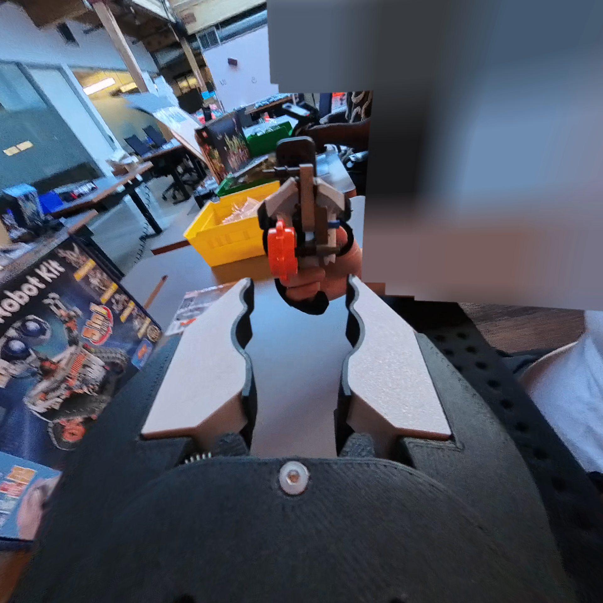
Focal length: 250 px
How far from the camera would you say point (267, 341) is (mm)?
414 mm
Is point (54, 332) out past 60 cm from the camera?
No
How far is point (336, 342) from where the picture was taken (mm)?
373 mm
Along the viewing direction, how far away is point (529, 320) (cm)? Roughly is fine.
112 cm
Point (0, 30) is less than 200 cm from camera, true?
No
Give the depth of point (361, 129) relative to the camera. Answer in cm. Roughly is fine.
85 cm
